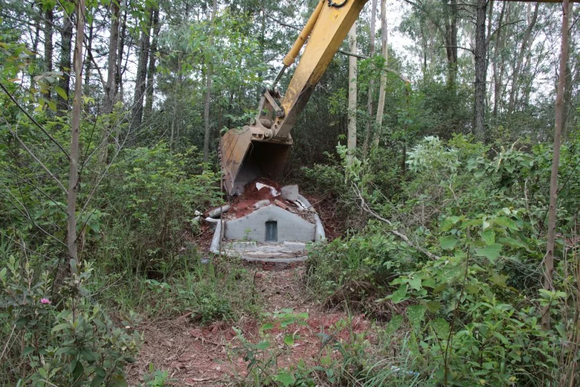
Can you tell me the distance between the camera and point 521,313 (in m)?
1.94

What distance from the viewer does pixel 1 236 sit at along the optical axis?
357 cm

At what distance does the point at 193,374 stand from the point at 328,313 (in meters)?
1.41

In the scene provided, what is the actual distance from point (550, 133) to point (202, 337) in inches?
434

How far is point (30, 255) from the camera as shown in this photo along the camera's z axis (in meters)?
3.10

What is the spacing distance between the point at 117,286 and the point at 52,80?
195 cm

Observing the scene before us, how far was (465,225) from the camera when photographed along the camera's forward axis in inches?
69.0

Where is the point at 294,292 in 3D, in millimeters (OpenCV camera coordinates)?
(44, 1076, 4305)

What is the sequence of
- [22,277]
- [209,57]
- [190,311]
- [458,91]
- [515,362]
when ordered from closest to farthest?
1. [515,362]
2. [22,277]
3. [190,311]
4. [209,57]
5. [458,91]

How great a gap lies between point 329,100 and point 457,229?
7487 mm

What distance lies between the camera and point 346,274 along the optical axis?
389 cm

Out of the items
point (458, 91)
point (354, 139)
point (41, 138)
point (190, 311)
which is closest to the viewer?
point (190, 311)

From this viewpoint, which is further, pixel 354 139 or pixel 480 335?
pixel 354 139

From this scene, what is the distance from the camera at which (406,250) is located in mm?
3426

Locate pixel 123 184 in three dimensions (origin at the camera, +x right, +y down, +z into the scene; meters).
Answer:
(-1.97, -0.11, 4.66)

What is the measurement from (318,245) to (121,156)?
301cm

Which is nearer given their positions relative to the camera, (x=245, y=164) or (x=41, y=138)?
(x=41, y=138)

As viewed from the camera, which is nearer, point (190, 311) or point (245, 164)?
point (190, 311)

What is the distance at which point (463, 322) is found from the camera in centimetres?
257

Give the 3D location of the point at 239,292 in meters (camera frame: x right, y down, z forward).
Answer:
(-0.48, 0.94, 3.75)

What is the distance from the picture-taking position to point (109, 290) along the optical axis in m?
3.42

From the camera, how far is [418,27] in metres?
23.8

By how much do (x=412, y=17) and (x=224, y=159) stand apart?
15.3 metres
